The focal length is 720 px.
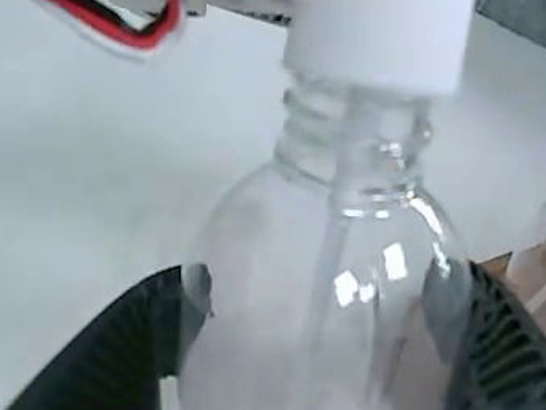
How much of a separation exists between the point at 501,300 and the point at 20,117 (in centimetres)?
29.0

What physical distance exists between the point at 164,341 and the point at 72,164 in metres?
0.230

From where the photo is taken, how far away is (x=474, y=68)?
456 millimetres

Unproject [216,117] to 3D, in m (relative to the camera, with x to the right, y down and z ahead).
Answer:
(-0.029, -0.045, 0.373)

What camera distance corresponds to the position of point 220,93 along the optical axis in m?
0.393

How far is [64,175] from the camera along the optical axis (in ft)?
1.056

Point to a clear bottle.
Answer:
(325, 273)

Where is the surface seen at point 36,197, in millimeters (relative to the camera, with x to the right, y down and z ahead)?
(-98, -3, 309)

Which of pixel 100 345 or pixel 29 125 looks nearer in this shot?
pixel 100 345

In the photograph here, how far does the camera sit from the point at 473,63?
1.516 ft

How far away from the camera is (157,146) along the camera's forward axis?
1.140ft

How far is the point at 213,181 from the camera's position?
33.1 centimetres

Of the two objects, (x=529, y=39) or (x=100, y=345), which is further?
(x=529, y=39)

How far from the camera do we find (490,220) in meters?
0.334

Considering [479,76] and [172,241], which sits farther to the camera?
[479,76]

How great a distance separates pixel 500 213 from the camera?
33.8 centimetres

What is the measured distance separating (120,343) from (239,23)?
384 millimetres

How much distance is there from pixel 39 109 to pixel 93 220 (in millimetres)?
88
